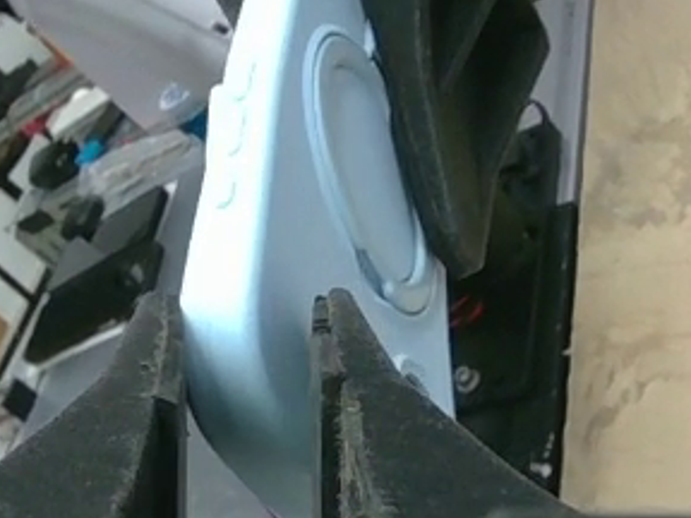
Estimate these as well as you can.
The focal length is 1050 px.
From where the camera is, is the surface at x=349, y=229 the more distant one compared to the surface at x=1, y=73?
no
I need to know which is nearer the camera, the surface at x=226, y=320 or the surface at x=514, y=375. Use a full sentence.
Between the surface at x=226, y=320 and the surface at x=514, y=375, the one that comes first in depth is the surface at x=226, y=320.
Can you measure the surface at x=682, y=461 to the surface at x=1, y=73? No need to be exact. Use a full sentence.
A straight line from the surface at x=682, y=461 to the surface at x=1, y=73 would be 1530 millimeters long.
